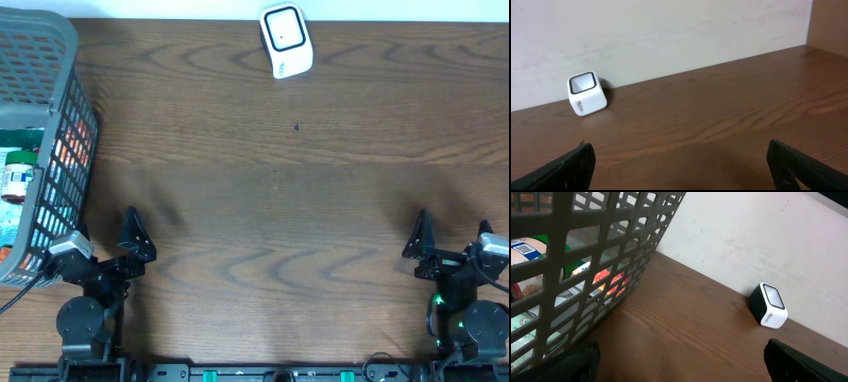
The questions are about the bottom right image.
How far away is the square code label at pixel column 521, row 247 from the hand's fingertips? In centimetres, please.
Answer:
21.3cm
